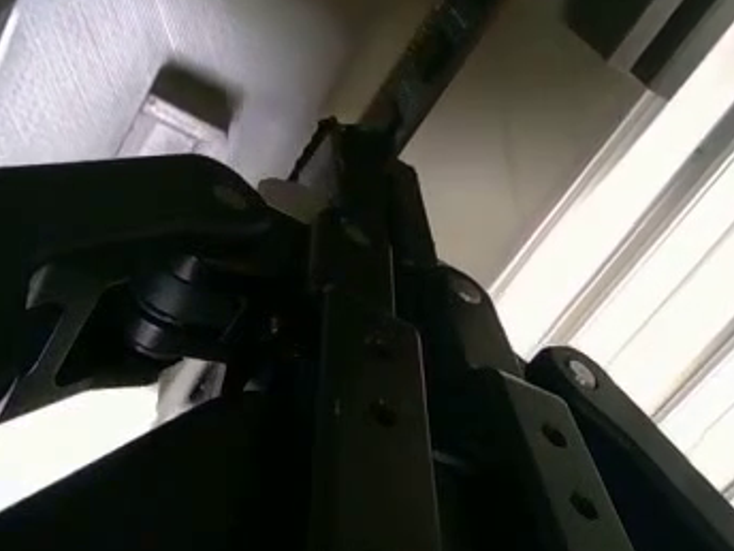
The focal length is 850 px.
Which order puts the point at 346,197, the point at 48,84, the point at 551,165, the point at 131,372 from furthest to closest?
the point at 551,165 → the point at 48,84 → the point at 346,197 → the point at 131,372

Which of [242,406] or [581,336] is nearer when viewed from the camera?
[242,406]

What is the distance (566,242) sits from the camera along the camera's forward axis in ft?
0.666

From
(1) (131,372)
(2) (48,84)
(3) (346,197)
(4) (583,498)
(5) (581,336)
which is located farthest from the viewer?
(5) (581,336)

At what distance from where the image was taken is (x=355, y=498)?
2.79 inches

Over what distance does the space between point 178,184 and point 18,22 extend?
0.074m

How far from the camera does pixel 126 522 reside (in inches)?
2.72

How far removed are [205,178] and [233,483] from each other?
47 millimetres

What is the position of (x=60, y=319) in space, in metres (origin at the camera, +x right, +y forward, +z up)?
(-0.034, 0.092, -0.005)

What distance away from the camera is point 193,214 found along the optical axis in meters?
0.104

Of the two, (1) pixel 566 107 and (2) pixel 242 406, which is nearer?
(2) pixel 242 406

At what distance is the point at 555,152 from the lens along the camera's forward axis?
181 mm

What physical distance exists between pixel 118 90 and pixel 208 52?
0.020m

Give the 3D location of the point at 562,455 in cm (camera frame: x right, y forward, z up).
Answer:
(2.0, 8.8, -1.8)

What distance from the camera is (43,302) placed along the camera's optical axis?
3.47 inches

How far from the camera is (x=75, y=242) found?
8.9 cm

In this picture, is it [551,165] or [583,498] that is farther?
[551,165]

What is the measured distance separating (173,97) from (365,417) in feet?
0.331

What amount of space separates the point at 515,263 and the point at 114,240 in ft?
0.419

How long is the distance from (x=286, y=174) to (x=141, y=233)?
0.084 metres

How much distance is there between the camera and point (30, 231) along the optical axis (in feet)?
0.283

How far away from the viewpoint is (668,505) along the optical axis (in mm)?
98

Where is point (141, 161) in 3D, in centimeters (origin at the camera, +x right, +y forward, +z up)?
(-2.9, 10.7, 1.5)
